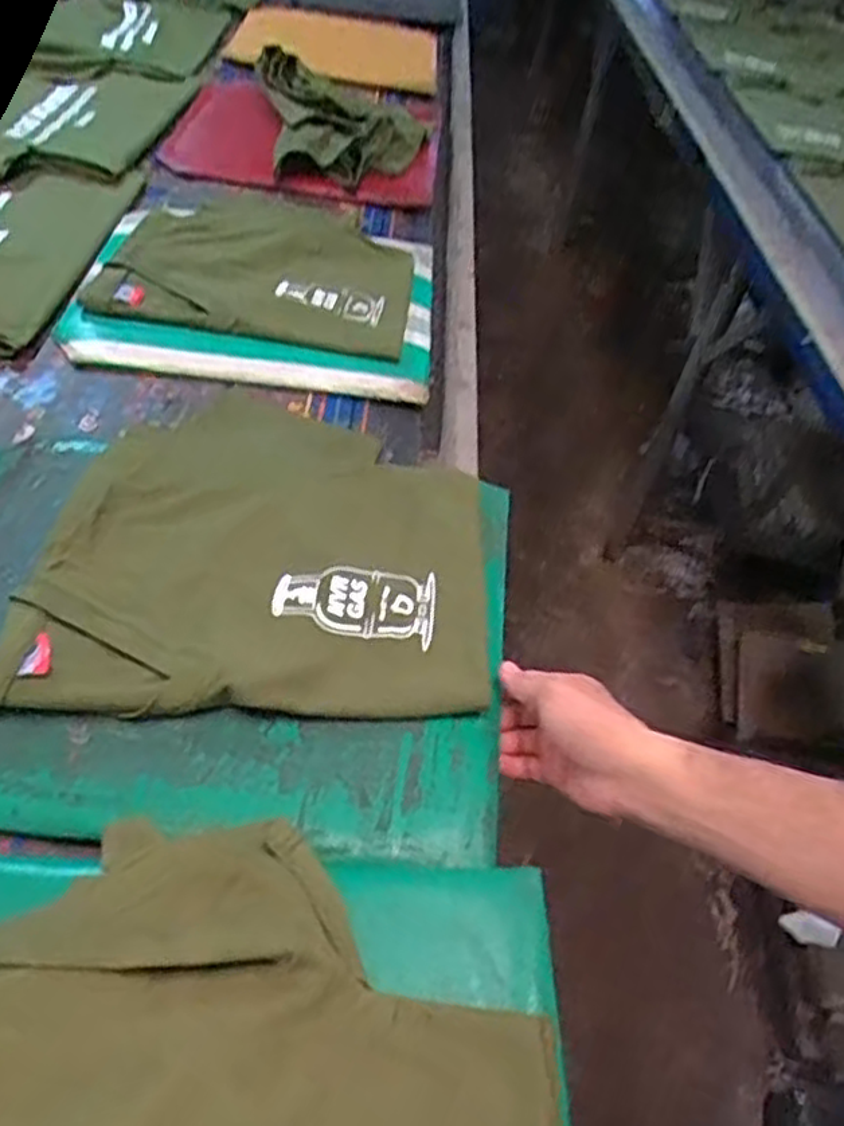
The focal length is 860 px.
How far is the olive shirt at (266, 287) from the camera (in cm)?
106.9
